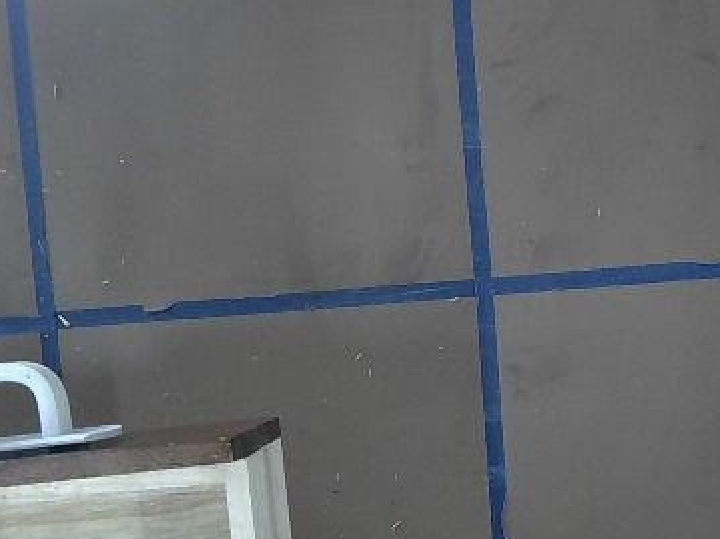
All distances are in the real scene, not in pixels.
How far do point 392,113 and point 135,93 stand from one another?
14.1 cm

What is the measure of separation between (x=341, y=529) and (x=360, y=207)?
18.1 centimetres

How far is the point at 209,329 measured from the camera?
20.93 inches

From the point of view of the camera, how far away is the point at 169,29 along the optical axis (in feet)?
1.755

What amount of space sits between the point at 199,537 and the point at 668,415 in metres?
0.260

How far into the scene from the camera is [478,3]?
51.3cm

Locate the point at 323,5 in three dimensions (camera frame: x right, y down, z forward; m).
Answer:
(-0.018, -0.143, 0.524)

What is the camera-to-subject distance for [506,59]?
0.511m

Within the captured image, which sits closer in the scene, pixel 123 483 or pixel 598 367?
pixel 123 483

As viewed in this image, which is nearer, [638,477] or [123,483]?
[123,483]

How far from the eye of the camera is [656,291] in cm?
50.0

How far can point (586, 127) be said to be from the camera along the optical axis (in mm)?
505

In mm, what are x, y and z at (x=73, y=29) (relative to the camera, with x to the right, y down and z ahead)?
(-154, -130, 542)

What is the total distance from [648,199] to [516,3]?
128 mm

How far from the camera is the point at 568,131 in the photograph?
0.507m

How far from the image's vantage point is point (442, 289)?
0.515m

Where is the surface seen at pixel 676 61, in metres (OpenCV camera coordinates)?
(0.171, -0.113, 0.499)

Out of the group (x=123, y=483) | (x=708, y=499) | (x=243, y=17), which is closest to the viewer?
(x=123, y=483)

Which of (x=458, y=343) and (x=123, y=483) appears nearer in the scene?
(x=123, y=483)

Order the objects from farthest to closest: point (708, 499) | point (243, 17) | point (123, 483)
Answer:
point (243, 17) > point (708, 499) > point (123, 483)

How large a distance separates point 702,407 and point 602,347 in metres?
0.066

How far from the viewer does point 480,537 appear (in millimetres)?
511

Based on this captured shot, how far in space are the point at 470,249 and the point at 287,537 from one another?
7.71 inches
